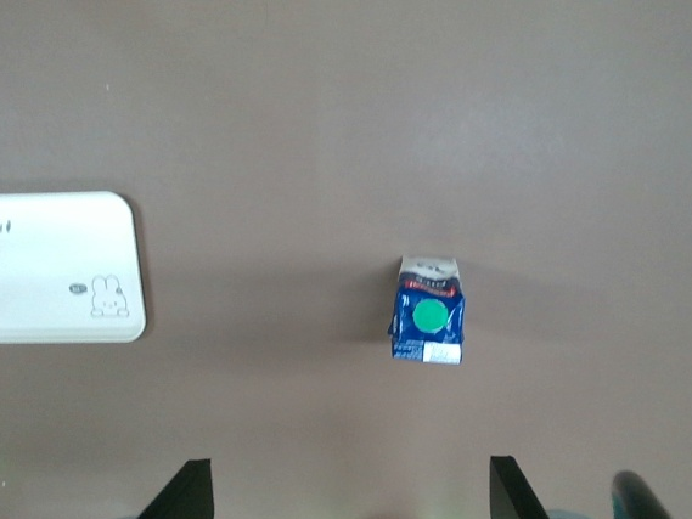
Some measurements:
Robot self-check: advance 20 cm in gripper direction; still short of the milk at column 428, row 325?
A: Yes B: No
A: Yes

How much lateral travel brings the tool tip in line with the milk at column 428, row 325?
A: 6.1 cm left B: 6.1 cm right
B: 6.1 cm right

